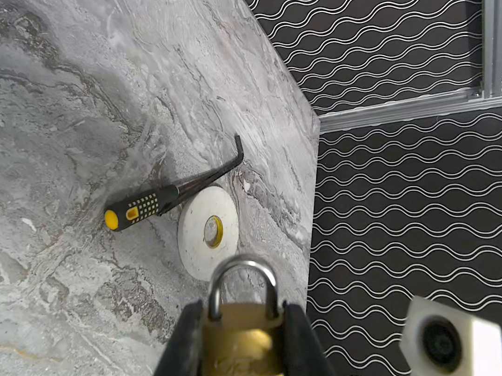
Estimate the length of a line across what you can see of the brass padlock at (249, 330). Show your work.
True size ≈ 2.0 cm
Opposite edges: (203, 331), (282, 330)
Apparent size = √((282 − 203)² + (331 − 330)²) = 79 px
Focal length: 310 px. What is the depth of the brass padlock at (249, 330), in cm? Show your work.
Distance from the camera = focal length × true size / apparent size = 310 × 2.0 / 79 = 7.8 cm
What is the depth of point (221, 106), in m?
0.501
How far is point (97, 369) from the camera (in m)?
0.293
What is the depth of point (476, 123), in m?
0.710
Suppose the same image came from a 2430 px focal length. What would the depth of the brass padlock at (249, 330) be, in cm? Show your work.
Distance from the camera = focal length × true size / apparent size = 2430 × 2.0 / 79 = 61.5 cm
